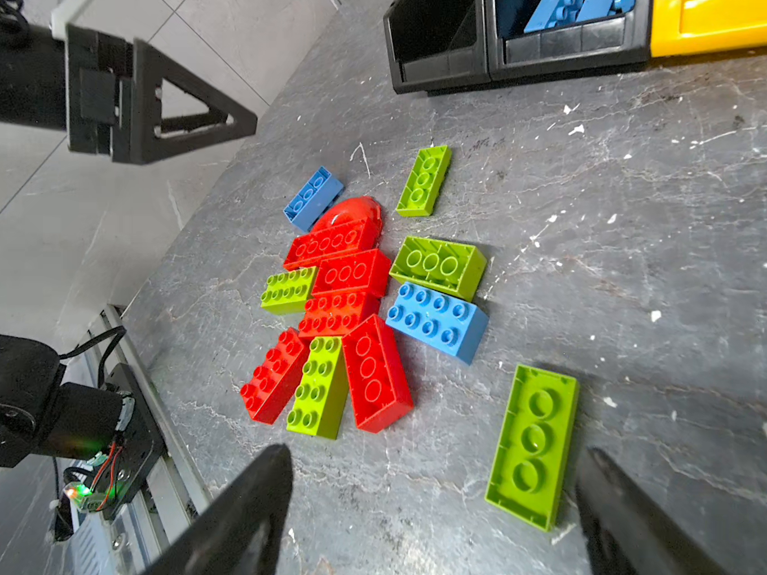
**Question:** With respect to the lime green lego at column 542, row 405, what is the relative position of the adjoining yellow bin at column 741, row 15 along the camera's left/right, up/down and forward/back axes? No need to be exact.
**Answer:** 113 mm to the right, 195 mm up, 13 mm forward

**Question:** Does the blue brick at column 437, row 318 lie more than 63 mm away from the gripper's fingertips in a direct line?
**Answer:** yes

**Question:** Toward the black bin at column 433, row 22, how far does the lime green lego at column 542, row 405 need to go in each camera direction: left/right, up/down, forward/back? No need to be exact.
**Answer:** 57 mm to the left, 306 mm up, 220 mm forward

